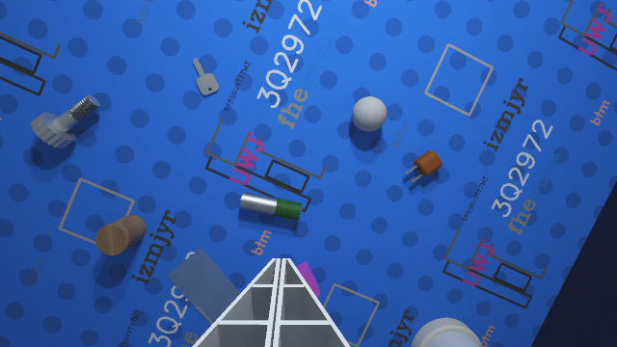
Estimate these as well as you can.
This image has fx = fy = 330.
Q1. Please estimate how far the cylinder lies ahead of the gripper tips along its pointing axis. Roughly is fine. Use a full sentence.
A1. The approach-axis offset between the TCP and the cylinder is 0.17 m.

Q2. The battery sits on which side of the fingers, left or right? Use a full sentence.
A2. With the gripper as reference, the battery sits to the left.

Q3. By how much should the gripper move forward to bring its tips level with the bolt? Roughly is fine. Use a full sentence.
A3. The gripper's remaining advance to be level with the bolt is 0.23 m.

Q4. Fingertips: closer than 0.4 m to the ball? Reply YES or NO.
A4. YES

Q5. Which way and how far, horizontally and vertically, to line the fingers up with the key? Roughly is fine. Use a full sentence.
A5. Aligning the claw with the key in the gripper's frame takes 0.10 m to the left and 0.03 m up.

